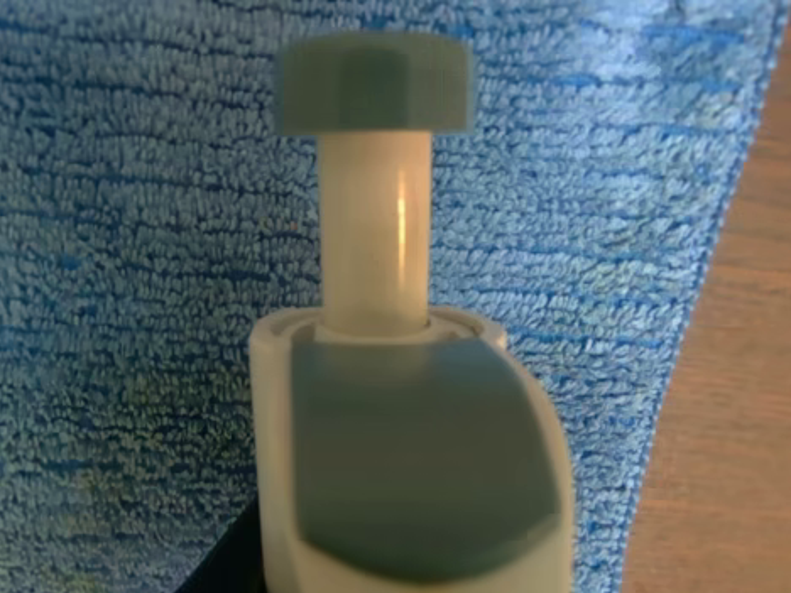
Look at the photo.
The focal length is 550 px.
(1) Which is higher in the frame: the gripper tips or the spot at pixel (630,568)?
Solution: The gripper tips
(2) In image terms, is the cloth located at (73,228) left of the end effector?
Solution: Yes
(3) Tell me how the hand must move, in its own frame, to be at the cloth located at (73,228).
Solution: Left 0.048 m, up 0.046 m and forward 0.014 m
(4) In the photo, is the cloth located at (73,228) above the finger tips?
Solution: Yes
